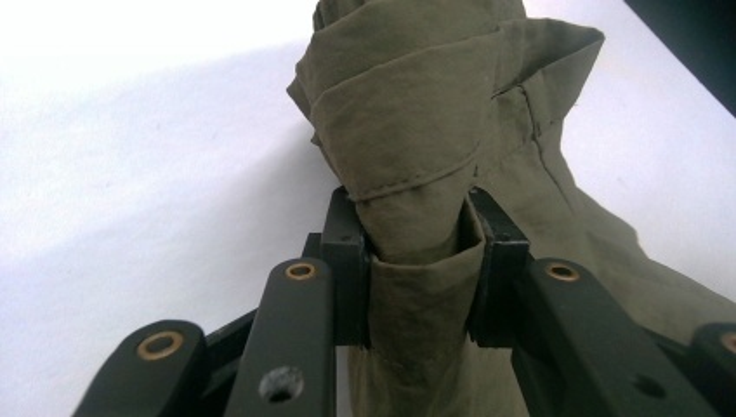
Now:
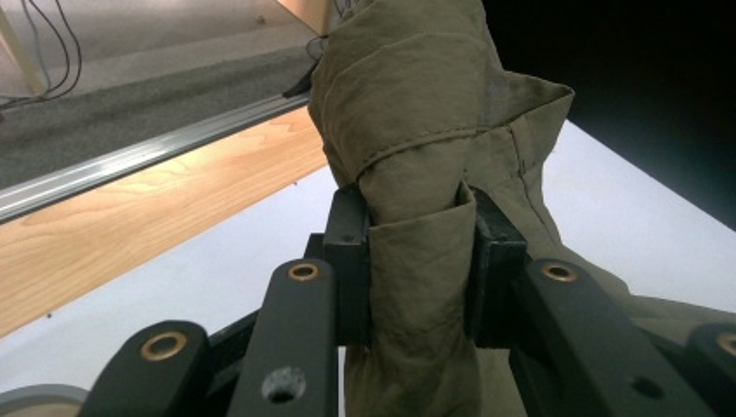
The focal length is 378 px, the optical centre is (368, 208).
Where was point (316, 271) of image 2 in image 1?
on the gripper
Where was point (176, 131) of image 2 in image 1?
out of view
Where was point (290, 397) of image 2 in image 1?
on the gripper
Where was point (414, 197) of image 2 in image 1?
moved
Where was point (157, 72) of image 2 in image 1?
out of view
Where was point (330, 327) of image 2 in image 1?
on the gripper
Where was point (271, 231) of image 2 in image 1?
[111, 35]
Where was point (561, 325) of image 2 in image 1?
on the gripper
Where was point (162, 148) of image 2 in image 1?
out of view
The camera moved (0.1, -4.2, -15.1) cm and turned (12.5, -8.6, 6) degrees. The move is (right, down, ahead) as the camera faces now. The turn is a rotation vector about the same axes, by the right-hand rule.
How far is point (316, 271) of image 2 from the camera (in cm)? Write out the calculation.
Match in image 1: it moves with the camera, so can't triangulate
Estimated depth ≈ 7.2 cm
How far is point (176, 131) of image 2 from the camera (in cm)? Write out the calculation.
Match in image 1: out of view, so can't triangulate
Estimated depth ≈ 128.6 cm
